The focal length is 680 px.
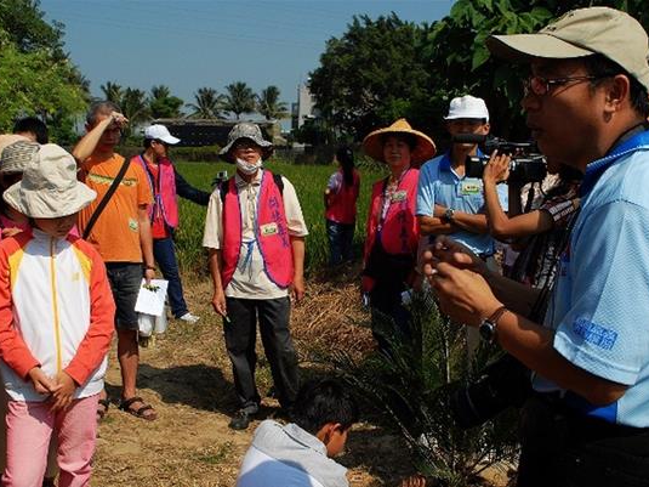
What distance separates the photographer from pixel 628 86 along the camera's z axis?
1.37 m

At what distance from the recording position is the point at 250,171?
433cm

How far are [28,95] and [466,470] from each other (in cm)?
759

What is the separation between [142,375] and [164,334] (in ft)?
3.52

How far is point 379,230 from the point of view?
175 inches

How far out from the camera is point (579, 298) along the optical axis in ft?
4.25

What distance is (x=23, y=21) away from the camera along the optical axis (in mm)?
51798

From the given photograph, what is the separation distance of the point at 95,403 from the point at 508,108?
12.3ft

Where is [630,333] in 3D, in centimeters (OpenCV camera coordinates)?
(55, 16, 123)

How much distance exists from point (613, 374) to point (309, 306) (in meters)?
5.86

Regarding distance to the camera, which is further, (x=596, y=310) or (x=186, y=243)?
(x=186, y=243)

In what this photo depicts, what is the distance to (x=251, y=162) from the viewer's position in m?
4.33

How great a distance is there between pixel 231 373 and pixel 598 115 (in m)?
4.52

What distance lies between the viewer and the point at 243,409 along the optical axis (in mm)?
4480

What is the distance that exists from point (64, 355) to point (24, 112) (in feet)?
19.5

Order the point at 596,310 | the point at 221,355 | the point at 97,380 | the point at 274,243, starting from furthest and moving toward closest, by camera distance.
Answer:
the point at 221,355
the point at 274,243
the point at 97,380
the point at 596,310

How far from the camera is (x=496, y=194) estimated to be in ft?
10.8

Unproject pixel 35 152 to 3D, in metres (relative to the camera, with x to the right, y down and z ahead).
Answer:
(-1.20, -0.38, 2.86)

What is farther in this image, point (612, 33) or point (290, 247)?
point (290, 247)

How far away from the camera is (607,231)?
4.12ft

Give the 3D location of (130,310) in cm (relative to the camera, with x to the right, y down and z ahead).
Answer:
(-123, 42, 434)

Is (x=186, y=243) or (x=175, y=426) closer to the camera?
(x=175, y=426)

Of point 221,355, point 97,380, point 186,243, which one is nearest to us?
point 97,380
